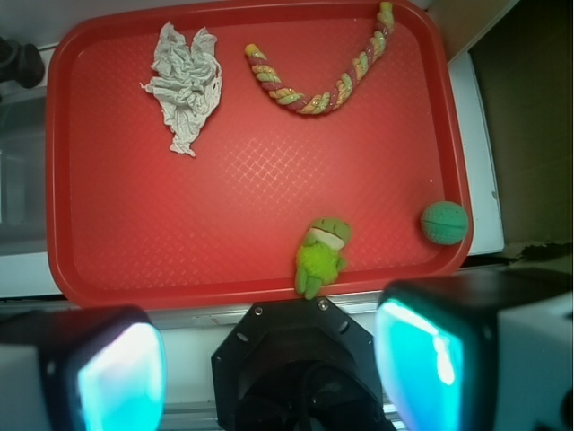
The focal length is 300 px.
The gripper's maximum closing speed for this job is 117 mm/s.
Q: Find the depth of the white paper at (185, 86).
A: 0.292 meters
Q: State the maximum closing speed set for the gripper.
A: 117 mm/s
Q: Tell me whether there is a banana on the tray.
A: No, there is no banana on the tray.
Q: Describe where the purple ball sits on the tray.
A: The ball is green, not purple, and it sits near the right edge of the tray.
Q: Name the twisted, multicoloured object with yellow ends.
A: A piece of rope
